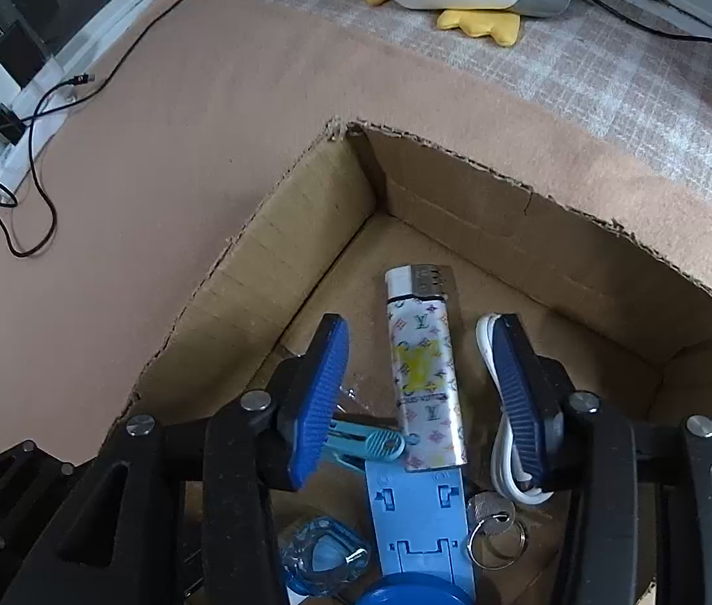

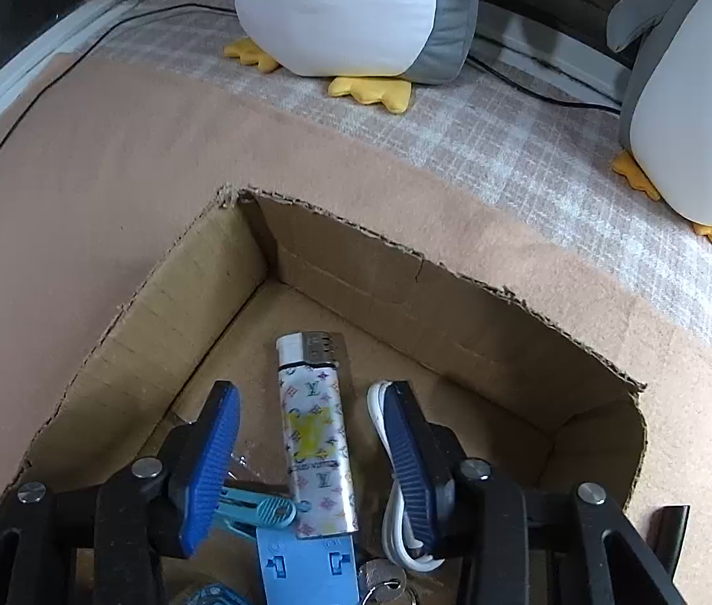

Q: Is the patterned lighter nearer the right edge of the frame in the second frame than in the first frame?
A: No
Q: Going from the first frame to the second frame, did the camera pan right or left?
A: Right
